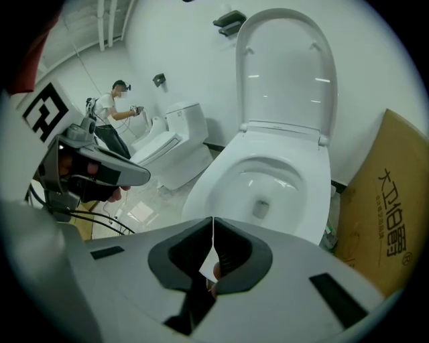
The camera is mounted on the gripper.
i need the depth for the bowl seen at (x=268, y=180)

40.7 cm

Depth reading at point (x=182, y=86)?

85.3 cm

What's the extra depth of point (x=264, y=198) beyond point (x=305, y=179)?

23.5 cm

At what distance from the camera does point (x=276, y=112) appear?

33.6 cm

